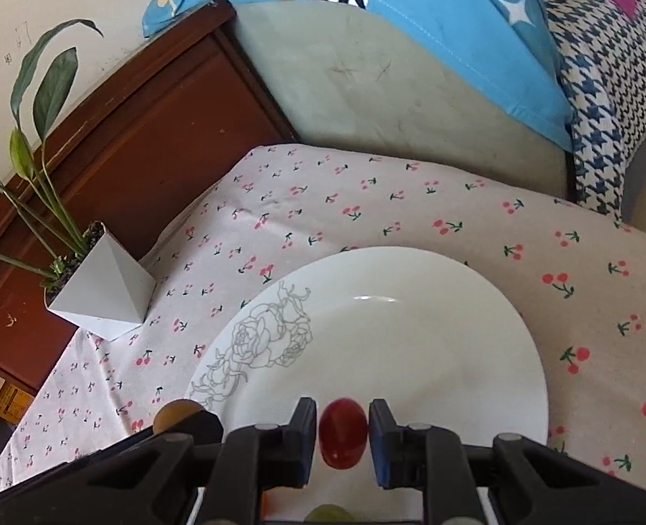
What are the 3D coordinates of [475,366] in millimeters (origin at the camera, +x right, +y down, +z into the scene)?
(69, 46, 175)

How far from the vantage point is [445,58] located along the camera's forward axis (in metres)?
0.239

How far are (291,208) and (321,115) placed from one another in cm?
14.3

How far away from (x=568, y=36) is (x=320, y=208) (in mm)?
252

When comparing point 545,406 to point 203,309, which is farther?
point 203,309

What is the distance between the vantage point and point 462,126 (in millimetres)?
285

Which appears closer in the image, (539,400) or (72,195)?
(539,400)

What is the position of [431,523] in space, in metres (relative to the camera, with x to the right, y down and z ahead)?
(0.017, 0.040, 0.054)

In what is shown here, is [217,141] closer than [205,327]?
No

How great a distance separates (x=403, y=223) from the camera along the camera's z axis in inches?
10.48

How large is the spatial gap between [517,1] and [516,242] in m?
0.147

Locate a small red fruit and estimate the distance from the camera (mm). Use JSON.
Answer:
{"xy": [343, 432], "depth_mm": 128}

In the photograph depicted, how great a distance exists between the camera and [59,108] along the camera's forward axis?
0.297 metres

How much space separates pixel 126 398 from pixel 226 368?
0.122m

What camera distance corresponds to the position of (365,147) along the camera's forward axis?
418 millimetres

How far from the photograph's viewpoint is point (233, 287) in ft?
1.047

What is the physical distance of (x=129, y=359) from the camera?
1.095 ft

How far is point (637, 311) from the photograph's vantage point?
15.5cm

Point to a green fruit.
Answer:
[329,513]
